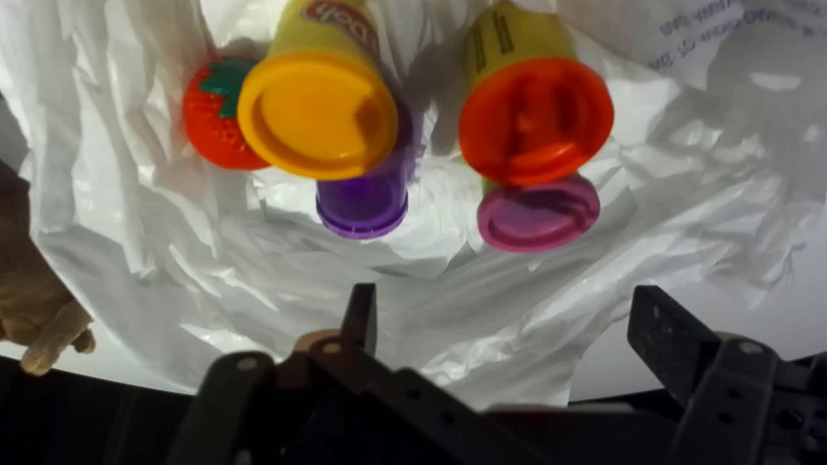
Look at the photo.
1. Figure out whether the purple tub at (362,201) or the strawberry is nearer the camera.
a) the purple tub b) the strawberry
b)
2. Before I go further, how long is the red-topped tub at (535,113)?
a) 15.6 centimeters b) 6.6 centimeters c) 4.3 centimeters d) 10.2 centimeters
b)
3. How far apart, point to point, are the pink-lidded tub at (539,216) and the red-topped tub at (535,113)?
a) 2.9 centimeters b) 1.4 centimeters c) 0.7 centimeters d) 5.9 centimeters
d)
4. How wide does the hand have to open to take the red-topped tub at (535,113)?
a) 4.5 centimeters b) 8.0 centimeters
a)
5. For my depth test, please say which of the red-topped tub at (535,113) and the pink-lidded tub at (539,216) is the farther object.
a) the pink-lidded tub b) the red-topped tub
a)
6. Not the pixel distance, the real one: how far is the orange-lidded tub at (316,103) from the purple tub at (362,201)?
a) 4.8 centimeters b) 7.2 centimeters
b)
